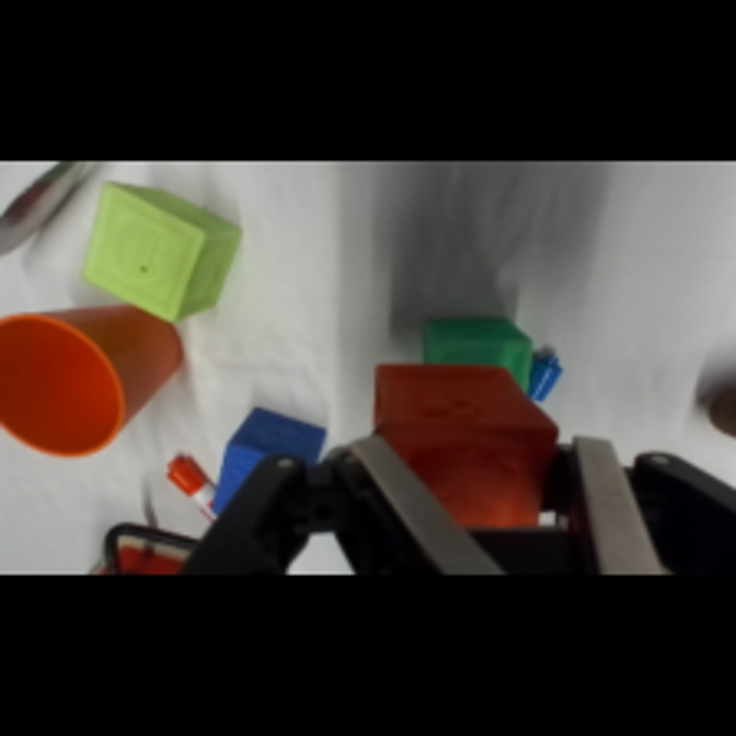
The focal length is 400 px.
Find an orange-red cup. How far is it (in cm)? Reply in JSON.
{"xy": [70, 382], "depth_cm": 24.5}
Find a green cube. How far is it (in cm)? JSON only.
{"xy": [156, 251], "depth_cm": 20.7}
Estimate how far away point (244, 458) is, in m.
0.241
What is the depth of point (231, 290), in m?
0.258
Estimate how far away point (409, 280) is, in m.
0.248
